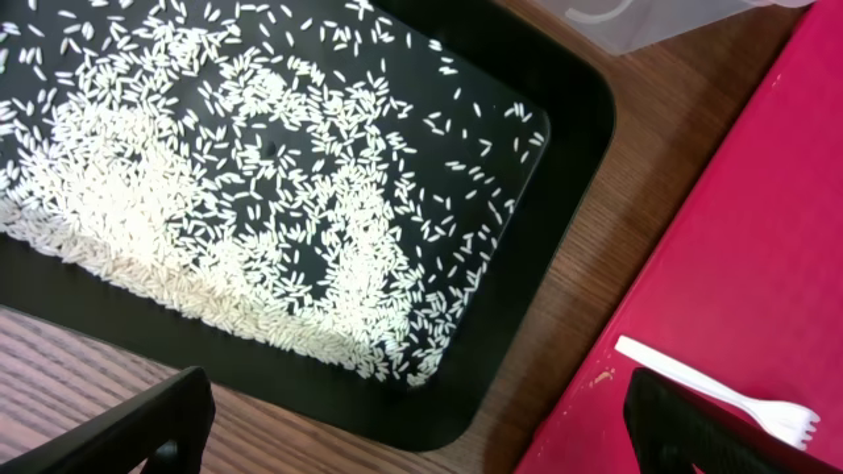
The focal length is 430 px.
In the wrist camera view, aligning the jaws with the black tray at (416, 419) takes a move of 0.2 cm to the left and 9.7 cm down.
Ignoring sideways offset, the black tray is ahead of the fingertips along the gripper's axis by 7.6 cm.
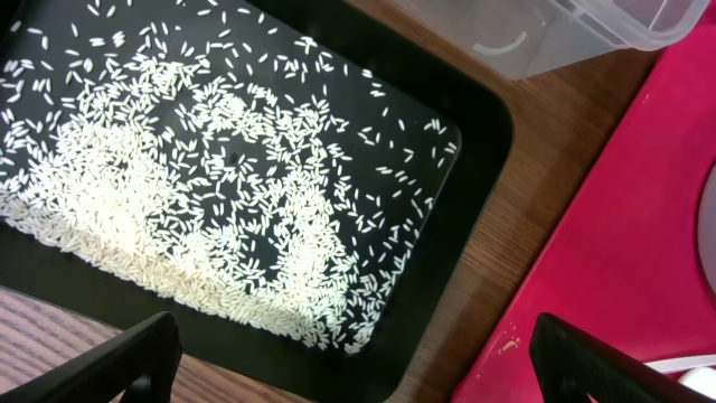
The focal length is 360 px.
In the wrist camera view, aligning the jaws with the black tray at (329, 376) takes a move of 1.6 cm to the left and 11.2 cm down.
Ignoring sideways offset, the black tray is ahead of the fingertips along the gripper's axis by 7.4 cm.
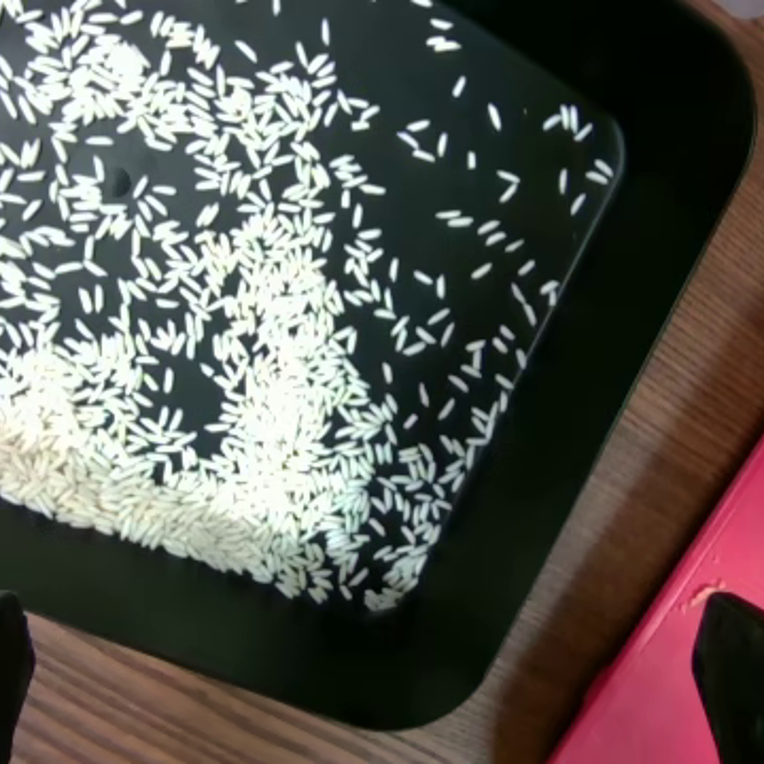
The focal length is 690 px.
In the wrist camera view, aligning the jaws with the black tray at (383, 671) takes a move of 0.5 cm to the right and 8.0 cm down.
Ignoring sideways offset, the black tray is ahead of the fingertips along the gripper's axis by 6.2 cm.
